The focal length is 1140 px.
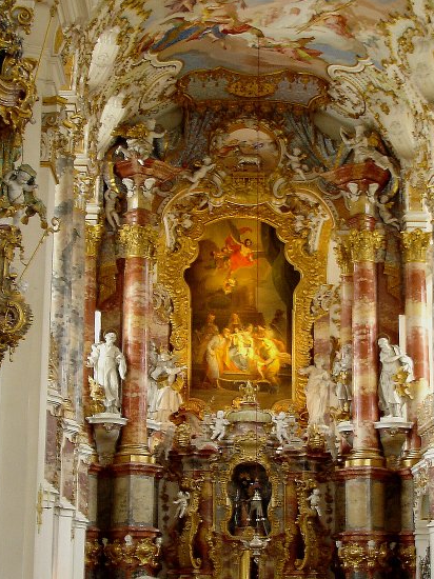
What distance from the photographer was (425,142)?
21.5 m

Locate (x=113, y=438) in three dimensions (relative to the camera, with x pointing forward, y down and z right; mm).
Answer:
(22132, 2894, -2016)

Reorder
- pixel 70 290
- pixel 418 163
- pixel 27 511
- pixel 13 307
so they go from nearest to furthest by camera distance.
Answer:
pixel 13 307 < pixel 27 511 < pixel 70 290 < pixel 418 163

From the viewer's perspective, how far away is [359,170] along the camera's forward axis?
77.1ft

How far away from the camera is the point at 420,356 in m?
22.8

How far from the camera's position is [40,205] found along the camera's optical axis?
10.1 meters

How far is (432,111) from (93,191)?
20.9ft

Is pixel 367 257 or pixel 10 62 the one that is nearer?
pixel 10 62

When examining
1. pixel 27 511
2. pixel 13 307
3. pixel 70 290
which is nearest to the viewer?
pixel 13 307

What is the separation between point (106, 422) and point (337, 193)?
7.06m

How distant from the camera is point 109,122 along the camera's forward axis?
22753 millimetres

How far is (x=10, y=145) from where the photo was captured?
9937 millimetres

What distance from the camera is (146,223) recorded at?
2353 cm

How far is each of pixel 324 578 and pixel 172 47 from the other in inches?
424

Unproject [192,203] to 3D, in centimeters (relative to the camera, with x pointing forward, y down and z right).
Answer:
(2466, -183, -53)

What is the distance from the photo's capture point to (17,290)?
9.50 metres

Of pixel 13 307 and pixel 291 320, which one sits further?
pixel 291 320

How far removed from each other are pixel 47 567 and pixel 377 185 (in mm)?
12486

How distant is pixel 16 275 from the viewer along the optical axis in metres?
9.48

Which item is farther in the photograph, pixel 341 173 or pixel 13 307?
pixel 341 173

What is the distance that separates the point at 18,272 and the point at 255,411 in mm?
12750

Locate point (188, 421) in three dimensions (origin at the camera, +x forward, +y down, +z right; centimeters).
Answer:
(2365, 274, -60)

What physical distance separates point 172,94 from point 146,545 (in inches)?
358
